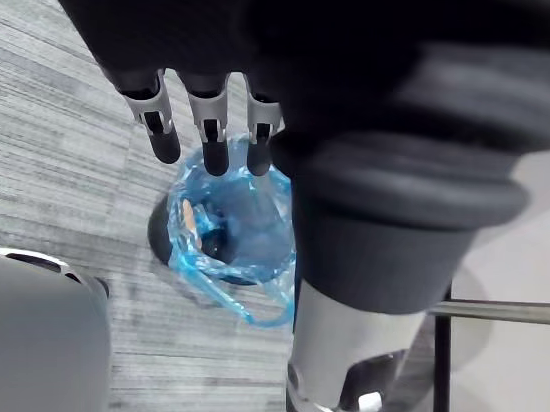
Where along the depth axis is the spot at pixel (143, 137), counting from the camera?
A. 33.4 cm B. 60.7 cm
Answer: B
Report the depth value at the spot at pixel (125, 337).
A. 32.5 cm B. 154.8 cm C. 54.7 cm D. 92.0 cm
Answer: C
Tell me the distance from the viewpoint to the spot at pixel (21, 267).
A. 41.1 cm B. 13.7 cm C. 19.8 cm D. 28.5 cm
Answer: C
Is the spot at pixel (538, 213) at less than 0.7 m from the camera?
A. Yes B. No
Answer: B
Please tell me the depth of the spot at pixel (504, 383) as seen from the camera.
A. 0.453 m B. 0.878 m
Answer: B
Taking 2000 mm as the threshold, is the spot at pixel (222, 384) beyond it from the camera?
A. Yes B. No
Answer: B
